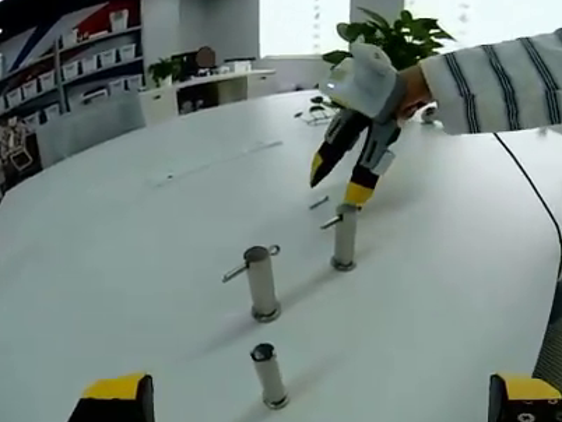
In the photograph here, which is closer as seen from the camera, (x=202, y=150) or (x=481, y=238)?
(x=481, y=238)

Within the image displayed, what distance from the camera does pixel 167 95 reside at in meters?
2.65

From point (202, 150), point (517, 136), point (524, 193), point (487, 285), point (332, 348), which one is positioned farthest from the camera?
point (517, 136)

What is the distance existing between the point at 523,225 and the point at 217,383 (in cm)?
45.6

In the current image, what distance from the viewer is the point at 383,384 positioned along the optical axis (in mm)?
175

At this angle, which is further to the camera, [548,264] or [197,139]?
[197,139]

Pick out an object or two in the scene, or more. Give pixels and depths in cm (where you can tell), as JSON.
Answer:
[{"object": "bare pin", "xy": [270, 375], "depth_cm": 14.8}, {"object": "striped sleeve", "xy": [548, 64]}]

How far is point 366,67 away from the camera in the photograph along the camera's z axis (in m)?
0.26

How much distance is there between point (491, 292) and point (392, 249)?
12.1 cm

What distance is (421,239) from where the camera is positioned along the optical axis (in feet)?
1.05

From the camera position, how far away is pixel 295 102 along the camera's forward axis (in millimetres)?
1103

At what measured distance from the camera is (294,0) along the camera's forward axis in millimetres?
3085

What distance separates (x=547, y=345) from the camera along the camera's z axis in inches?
7.00

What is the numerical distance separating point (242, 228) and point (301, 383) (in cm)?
21.2

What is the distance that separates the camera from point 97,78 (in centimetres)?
382.7

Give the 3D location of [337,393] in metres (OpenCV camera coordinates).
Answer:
(0.037, 0.126, 0.174)

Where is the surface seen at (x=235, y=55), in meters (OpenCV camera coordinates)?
(-0.788, -2.534, 4.281)

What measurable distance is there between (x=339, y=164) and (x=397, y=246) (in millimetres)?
246
